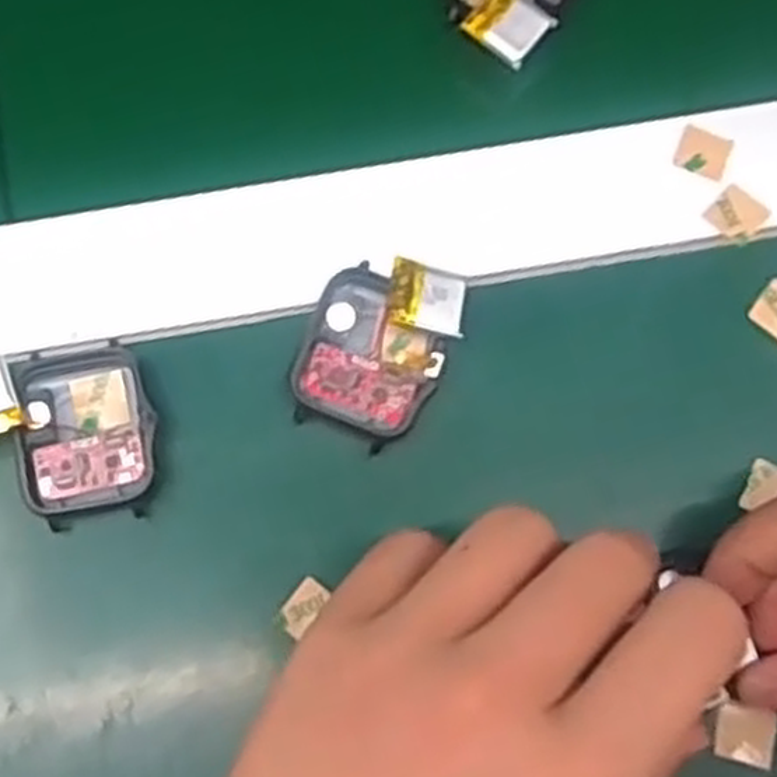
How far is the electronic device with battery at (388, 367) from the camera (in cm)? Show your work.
Opposite edges: (413, 261), (342, 426)
Physical size: about 5.0 cm
Size in pixels = sqrt((413 - 342)^2 + (426 - 261)^2) = 180 px
Focal length: about 1090 px
Depth = focal length * physical size / size in pixels = 1090 * 5.0 / 180 = 30.3 cm
